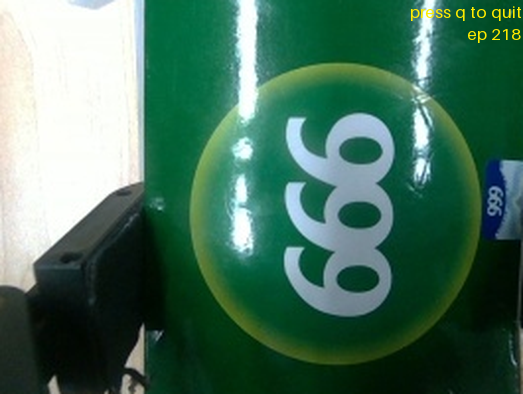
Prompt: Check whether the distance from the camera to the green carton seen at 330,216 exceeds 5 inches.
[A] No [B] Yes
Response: A

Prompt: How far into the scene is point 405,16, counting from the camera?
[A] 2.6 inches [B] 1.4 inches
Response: A

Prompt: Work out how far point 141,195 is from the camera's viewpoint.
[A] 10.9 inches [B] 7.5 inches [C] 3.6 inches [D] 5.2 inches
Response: C

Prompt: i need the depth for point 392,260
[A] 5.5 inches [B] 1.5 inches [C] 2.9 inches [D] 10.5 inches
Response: C

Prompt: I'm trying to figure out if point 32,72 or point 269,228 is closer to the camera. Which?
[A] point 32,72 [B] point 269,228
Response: B

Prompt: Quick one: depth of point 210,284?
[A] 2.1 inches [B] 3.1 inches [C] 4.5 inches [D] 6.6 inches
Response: B

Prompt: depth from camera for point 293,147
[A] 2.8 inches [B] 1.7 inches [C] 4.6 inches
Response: A

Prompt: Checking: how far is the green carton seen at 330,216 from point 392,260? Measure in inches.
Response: 0.5 inches.

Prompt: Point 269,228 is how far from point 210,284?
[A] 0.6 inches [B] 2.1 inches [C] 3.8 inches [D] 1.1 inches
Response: A

